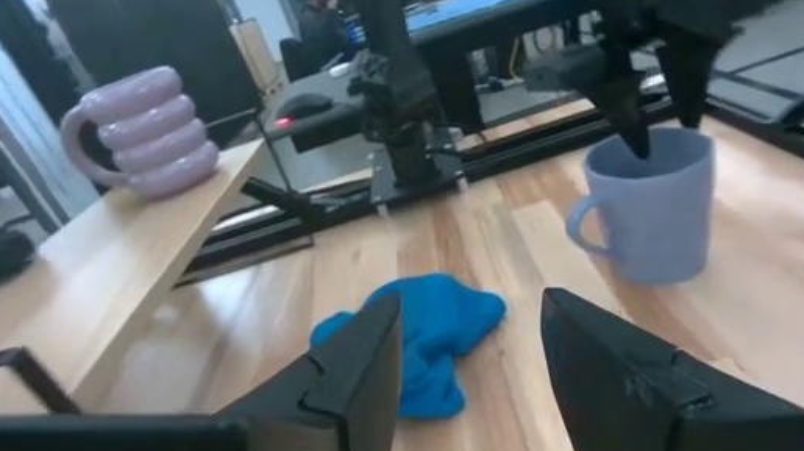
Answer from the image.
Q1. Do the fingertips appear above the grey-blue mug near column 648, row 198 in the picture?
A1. No.

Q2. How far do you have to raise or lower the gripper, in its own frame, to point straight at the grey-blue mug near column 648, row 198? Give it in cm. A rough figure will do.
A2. Down: 5 cm.

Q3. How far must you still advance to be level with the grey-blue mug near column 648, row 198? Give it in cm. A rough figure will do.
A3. Approximately 23 cm.

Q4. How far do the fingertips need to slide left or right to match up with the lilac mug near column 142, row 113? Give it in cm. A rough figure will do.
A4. Left: 26 cm.

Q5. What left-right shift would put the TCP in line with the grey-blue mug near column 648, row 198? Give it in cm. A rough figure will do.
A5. Right: 14 cm.

